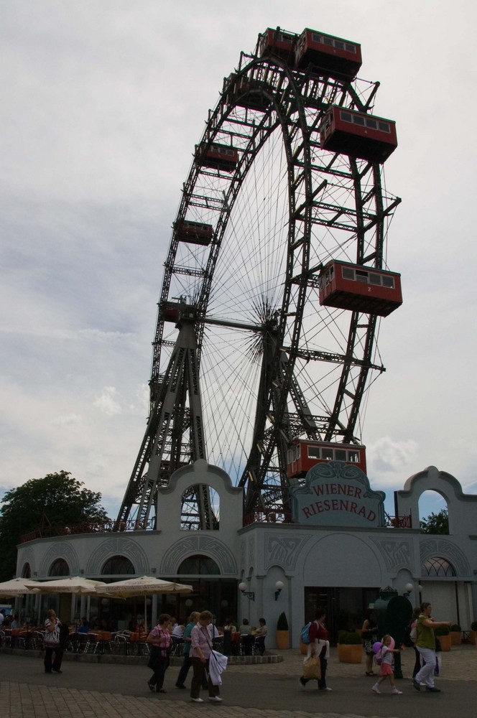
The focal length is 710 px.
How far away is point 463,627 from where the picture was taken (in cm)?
2834

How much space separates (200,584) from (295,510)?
5.02 metres

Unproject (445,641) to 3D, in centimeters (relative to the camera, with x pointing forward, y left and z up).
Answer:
(2350, -691, -942)

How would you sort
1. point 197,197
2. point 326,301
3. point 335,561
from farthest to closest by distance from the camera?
point 197,197 > point 326,301 > point 335,561

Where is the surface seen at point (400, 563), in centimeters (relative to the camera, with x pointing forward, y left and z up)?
(2728, -627, -793)

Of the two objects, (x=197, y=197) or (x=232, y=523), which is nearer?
(x=232, y=523)

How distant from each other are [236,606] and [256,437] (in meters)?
12.2

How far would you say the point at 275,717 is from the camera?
9.80 meters

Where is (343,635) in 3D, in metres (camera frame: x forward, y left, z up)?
(20.88, -3.12, -8.18)

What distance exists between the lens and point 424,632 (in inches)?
507

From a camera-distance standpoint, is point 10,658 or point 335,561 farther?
point 335,561

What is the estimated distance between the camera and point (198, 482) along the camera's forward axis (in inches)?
1164

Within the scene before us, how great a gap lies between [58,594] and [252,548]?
30.7 ft

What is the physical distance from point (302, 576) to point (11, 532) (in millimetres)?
32746

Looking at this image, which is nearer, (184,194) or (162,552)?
(162,552)

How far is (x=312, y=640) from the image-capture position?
503 inches

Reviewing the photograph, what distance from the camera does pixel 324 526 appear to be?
26859 mm

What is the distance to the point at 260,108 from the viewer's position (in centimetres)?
4028

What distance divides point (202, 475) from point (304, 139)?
57.1ft

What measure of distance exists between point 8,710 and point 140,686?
407cm

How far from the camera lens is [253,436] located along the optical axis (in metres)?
38.9

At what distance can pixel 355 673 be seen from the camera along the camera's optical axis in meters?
17.0

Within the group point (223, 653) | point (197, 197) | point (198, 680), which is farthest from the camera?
point (197, 197)
